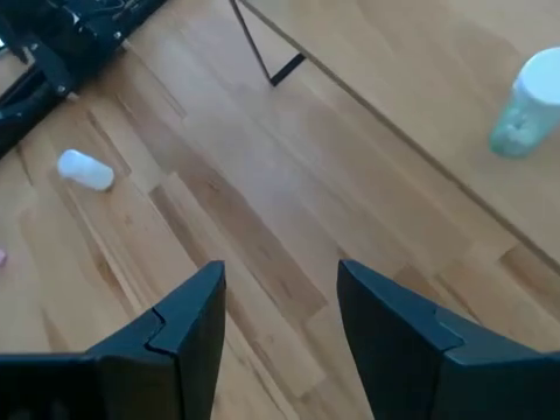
In the camera's image, would moving the small bottle at column 78, row 168 straight to the right head it toward the white cap at column 559, row 79?
Answer:
yes
With pixel columns counted from the left edge, is the small bottle at column 78, row 168's column minus the centre column negative or positive?
Answer:
negative
Suppose the planner flips the frame vertically. Which side, left or right, holds the white cap at column 559, row 79?
Answer:
right
